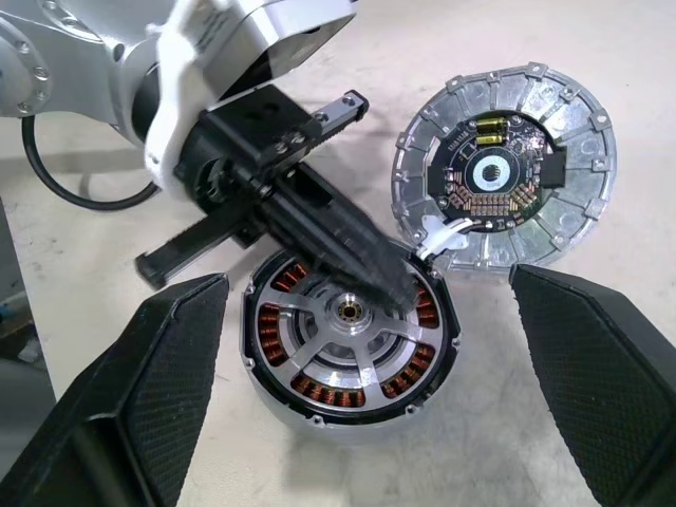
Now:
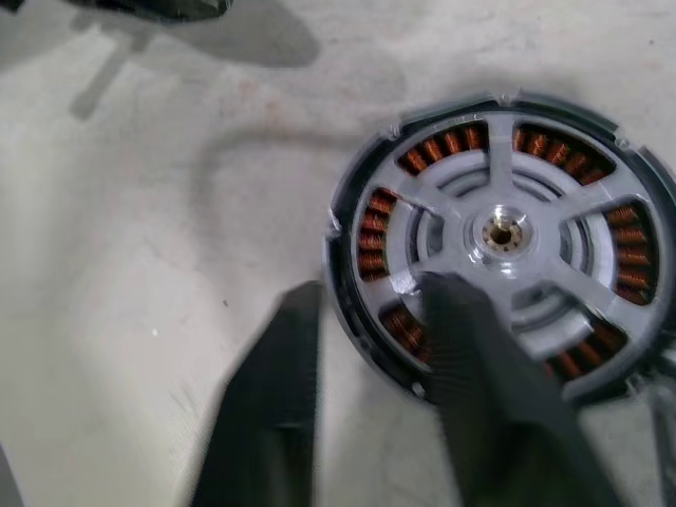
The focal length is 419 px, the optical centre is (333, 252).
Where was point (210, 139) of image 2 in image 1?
hidden
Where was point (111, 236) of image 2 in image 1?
[158, 239]
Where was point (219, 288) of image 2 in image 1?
[231, 274]
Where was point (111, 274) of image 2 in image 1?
hidden
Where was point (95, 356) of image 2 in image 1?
[132, 308]
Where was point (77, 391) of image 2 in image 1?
[114, 329]
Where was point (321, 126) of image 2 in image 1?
hidden
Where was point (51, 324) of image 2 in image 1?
[101, 288]
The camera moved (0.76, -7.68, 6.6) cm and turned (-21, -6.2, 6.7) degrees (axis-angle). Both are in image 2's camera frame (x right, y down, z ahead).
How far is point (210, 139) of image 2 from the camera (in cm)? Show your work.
Match in image 1: hidden, so can't triangulate
Depth by eye ≈ 16.7 cm
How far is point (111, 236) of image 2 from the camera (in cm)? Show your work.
Match in image 1: (158, 239)
Lens distortion: small
Without the rotation = (158, 239) rotated by (21, 6.2, -6.7) degrees = (189, 100)
Parallax in y = 100 - 236 = -136 px
Pixels from centre = 100 - 252 = -152 px
Depth = (focal length * move down - pixels from centre * move ahead) / parallax = (419 * (-7.68) - (-152) * 6.6) / (-136) = (-3217.92 - (-1003.2)) / (-136) = -2214.72 / (-136) = 16.3 cm
